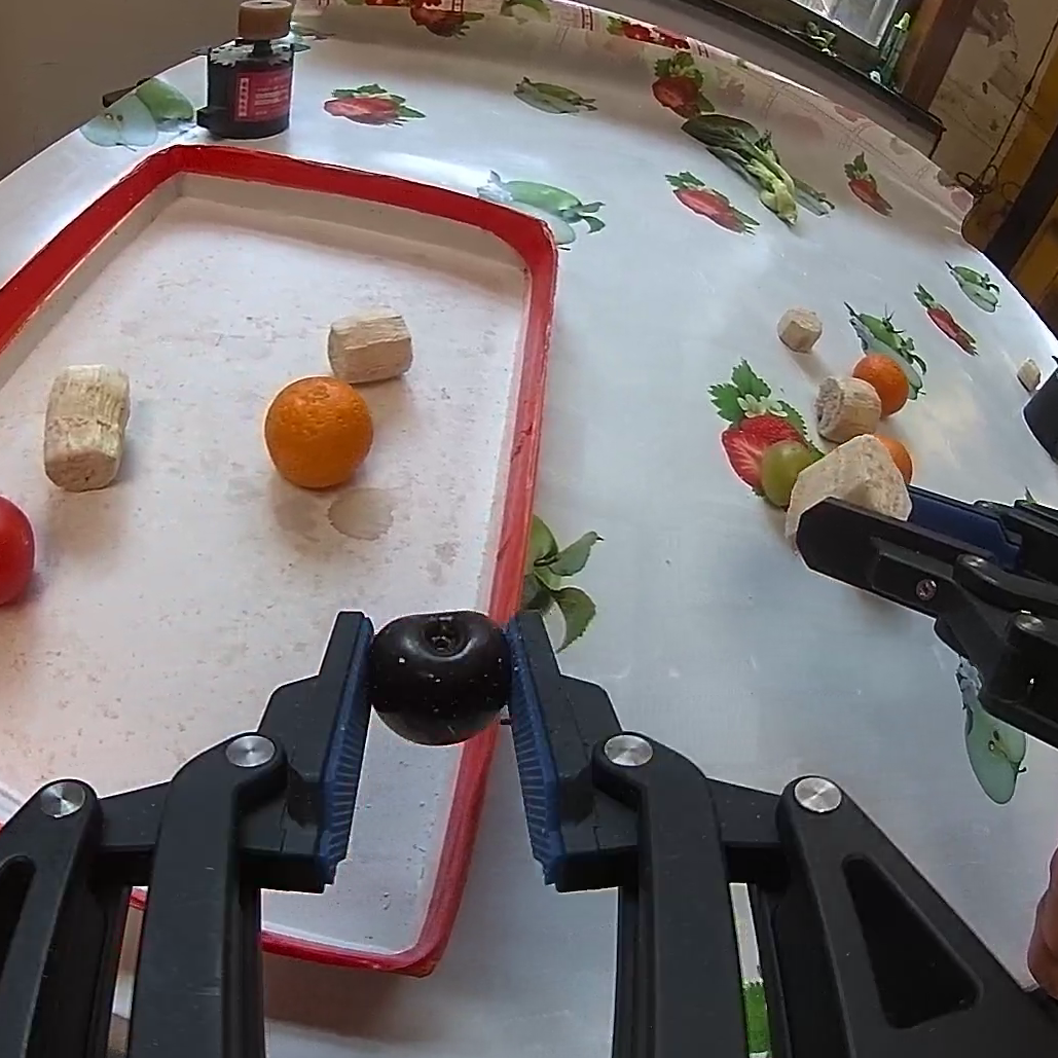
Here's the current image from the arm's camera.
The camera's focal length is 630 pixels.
<question>how wide the orange at pixel x=316, y=430 is? (Unit: cm) No need to be exact. Write numbers in words.</question>
<answer>three centimetres</answer>
<question>The red-rimmed tray or the orange at pixel x=316, y=430: which one is farther away from the camera?</question>
<answer>the red-rimmed tray</answer>
